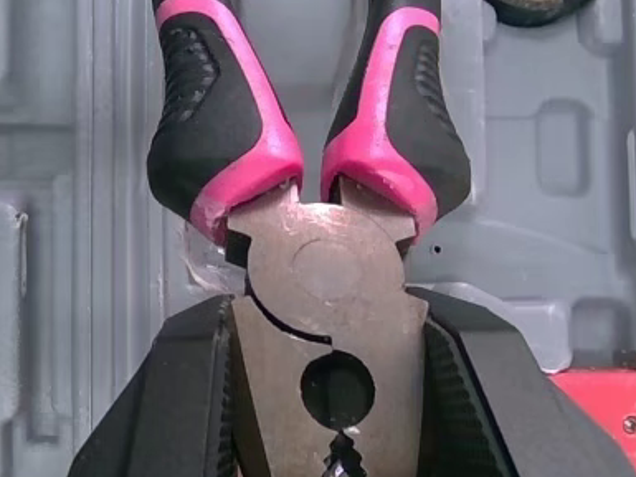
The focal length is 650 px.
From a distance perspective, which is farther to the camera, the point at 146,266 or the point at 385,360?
the point at 146,266

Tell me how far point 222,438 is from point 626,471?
0.039 m

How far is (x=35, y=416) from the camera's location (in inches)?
5.43

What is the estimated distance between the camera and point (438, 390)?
80 mm

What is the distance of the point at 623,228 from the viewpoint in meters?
0.168

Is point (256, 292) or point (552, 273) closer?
point (256, 292)

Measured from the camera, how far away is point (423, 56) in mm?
104

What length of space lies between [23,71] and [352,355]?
4.47 inches

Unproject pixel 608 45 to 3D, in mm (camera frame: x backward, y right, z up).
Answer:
(-171, 73, 49)

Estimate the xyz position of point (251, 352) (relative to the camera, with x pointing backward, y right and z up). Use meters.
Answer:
(-0.083, -0.009, -0.015)

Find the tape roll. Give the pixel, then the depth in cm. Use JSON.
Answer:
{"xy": [536, 4], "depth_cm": 16.0}

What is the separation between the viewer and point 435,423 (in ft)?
0.264

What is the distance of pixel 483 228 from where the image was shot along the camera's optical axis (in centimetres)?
16.4

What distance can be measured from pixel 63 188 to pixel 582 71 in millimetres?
132

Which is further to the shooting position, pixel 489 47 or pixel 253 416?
pixel 489 47

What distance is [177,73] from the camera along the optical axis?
0.099 m

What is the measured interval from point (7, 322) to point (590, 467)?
12.1 centimetres

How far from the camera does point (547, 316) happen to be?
6.09 inches
